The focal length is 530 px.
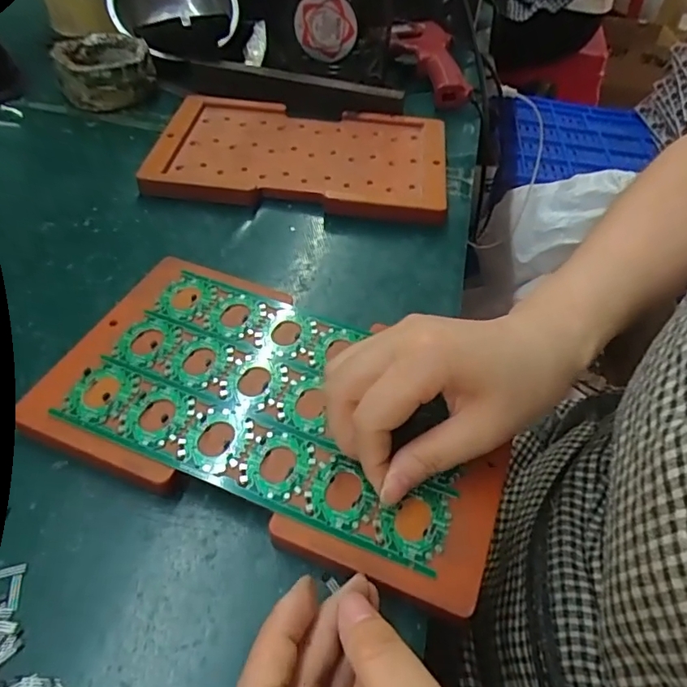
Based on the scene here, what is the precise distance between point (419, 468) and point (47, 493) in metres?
0.179

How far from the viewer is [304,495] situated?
248 millimetres

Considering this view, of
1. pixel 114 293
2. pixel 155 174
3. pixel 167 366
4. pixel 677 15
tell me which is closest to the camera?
pixel 167 366

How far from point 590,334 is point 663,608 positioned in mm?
138

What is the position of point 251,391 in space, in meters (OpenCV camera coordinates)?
(-0.049, 0.025, 0.284)

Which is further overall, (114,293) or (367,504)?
(114,293)

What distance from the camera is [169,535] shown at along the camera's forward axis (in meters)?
0.248

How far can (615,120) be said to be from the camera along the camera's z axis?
122.3 centimetres

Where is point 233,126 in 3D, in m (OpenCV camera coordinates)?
(-0.096, -0.190, 0.468)

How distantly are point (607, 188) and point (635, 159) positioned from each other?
17.87 inches

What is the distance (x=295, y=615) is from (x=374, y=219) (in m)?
0.298

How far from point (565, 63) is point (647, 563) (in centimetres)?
146.5

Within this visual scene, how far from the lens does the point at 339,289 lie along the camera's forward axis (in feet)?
1.178

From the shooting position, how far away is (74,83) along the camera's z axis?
478 mm

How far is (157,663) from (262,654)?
7.1cm

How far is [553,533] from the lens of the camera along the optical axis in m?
0.286

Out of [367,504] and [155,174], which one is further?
[155,174]

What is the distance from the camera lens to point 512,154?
3.545 feet

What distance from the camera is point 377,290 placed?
1.181ft

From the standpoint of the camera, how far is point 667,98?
1158 mm

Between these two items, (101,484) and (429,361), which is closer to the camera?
(429,361)

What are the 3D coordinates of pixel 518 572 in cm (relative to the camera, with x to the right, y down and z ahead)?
(9.7, 12.7, 29.7)

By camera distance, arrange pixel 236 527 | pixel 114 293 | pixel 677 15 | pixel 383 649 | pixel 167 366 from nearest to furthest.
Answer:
pixel 383 649 < pixel 236 527 < pixel 167 366 < pixel 114 293 < pixel 677 15
